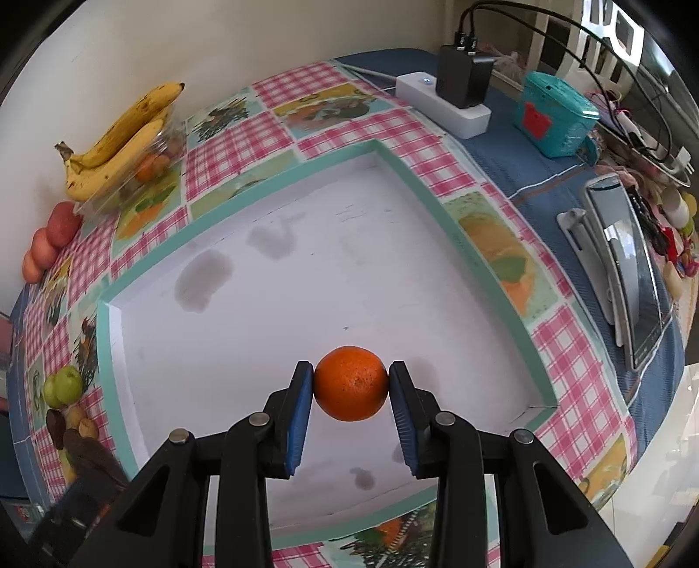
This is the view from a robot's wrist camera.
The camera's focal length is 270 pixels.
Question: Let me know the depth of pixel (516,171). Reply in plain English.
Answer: Roughly 19 centimetres.

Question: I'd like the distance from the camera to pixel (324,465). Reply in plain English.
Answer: I'd estimate 14 centimetres.

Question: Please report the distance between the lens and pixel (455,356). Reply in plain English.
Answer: It's 15 centimetres away.

